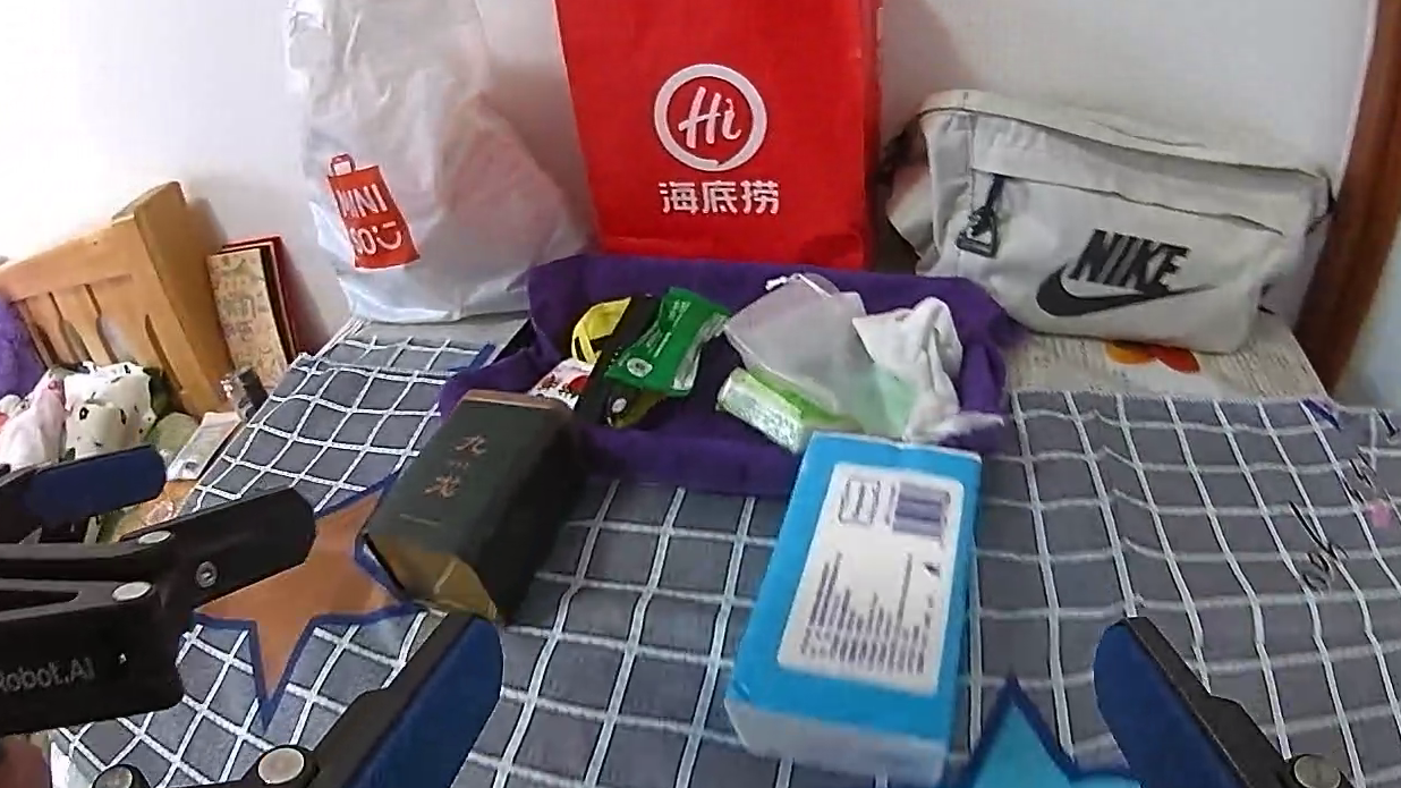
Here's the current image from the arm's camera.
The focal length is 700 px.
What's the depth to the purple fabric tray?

Roughly 0.390 m.

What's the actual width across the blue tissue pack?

Roughly 0.089 m.

